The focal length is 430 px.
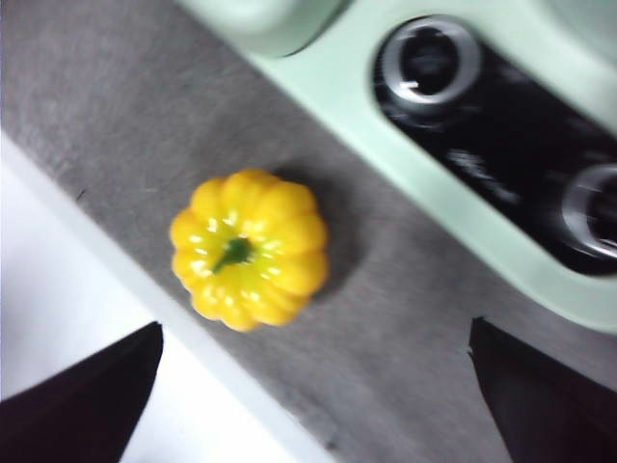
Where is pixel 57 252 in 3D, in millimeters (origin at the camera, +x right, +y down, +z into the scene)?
(-173, 15, 292)

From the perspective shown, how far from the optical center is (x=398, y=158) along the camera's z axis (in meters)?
0.189

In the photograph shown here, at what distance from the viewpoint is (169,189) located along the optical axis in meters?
0.273

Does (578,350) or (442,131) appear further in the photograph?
(578,350)

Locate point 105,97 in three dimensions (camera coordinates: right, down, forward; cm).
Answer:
(-13.6, -8.5, 28.1)

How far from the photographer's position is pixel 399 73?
0.170 meters

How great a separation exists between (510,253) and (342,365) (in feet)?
0.389

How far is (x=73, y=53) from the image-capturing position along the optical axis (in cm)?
28.6

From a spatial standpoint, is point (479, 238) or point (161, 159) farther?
point (161, 159)

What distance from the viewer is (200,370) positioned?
0.891ft

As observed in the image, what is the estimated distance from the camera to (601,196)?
15.6 cm

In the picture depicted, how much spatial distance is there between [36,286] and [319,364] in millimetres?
201

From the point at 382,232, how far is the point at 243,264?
0.082 m

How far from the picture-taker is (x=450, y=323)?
238mm

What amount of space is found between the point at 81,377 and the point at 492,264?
0.158 meters

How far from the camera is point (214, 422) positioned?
0.886 feet

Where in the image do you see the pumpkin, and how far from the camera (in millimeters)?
(252, 249), 209 millimeters

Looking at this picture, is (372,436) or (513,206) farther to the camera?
(372,436)
